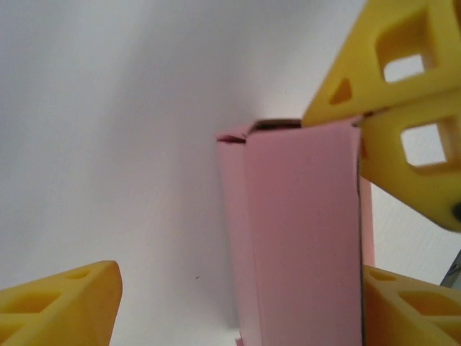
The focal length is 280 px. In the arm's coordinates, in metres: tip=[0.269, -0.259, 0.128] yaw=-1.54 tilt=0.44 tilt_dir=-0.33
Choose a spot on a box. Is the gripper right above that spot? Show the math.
Box: at (292, 191)
Where the gripper would land: (208, 215)
Offset right in the image ≈ 0.010 m
Offset up in the image ≈ 0.032 m
Image right, in the arm's axes = (cos(yaw), sin(yaw)) = (cos(-1.54), sin(-1.54)) = (0.031, -1.000)
Image up, in the arm's axes = (-sin(yaw), cos(yaw)) = (1.000, 0.031)
Move = offset right × image right + offset up × image up = 0.010 × (0.031, -1.000) + 0.032 × (1.000, 0.031) = (0.032, -0.009) m
Goal = tip + move = (0.269, -0.259) + (0.032, -0.009) = (0.301, -0.268) m
Length of the move = √(0.032² + (-0.009)²) = 0.033 m
Lined up (within 0.02 m)? 0.033 ≥ 0.02, so no
